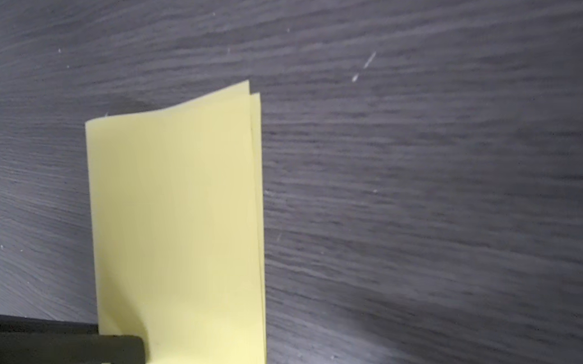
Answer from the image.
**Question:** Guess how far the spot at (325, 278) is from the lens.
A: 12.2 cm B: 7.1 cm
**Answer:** A

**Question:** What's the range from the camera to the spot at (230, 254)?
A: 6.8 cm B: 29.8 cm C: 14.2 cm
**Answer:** C

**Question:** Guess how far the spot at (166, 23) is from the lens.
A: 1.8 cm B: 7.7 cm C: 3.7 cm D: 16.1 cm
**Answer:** D

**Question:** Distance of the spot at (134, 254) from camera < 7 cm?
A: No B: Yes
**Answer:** A

